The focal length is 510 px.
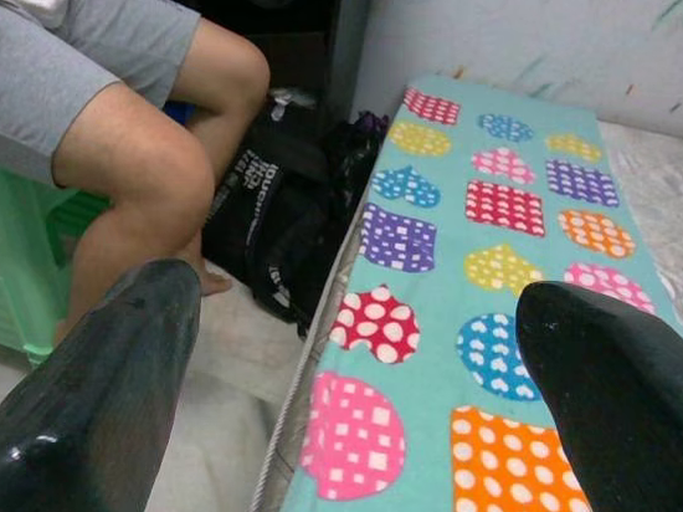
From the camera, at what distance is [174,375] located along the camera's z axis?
0.088 meters

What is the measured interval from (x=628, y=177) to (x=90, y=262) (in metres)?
1.050

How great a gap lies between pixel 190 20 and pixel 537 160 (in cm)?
71.8

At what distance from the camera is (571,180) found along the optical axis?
3.337ft

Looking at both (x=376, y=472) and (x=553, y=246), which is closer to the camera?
(x=376, y=472)

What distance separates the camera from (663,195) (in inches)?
41.22

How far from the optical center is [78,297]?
71.2 cm

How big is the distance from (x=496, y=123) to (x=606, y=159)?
25.0 cm

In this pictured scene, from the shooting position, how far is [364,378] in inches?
22.31

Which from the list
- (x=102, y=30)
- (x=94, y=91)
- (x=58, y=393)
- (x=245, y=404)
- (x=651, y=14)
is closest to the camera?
(x=58, y=393)

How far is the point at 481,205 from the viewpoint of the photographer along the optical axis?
89.0cm

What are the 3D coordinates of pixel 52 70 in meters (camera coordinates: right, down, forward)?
(-0.333, -0.214, 0.578)

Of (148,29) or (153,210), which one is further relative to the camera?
(148,29)

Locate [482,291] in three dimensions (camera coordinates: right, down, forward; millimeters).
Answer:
(198, 50, 716)

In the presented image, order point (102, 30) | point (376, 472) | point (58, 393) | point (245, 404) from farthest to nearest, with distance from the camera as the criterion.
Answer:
1. point (245, 404)
2. point (102, 30)
3. point (376, 472)
4. point (58, 393)

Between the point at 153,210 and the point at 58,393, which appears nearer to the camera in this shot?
the point at 58,393

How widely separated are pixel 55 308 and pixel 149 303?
90.0cm

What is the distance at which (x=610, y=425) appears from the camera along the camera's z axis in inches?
2.92

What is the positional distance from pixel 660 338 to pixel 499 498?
475mm

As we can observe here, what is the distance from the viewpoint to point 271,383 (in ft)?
3.385

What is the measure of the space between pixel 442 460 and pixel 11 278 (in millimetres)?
704

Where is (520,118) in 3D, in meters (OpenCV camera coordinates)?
(0.425, -0.325, 1.215)

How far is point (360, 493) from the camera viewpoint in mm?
463
